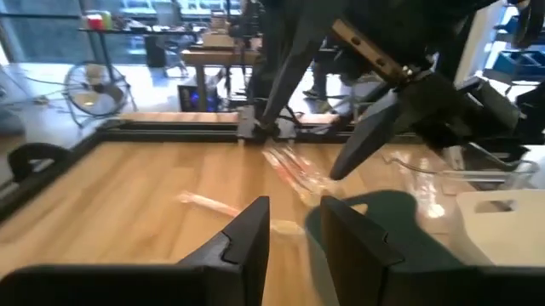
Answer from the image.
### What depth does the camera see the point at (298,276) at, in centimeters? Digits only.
30.8

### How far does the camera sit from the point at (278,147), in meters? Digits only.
0.585

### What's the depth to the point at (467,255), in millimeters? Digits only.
287

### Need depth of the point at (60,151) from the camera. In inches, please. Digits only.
19.5

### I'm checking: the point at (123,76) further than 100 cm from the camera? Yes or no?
yes

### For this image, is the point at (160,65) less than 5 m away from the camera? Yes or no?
yes

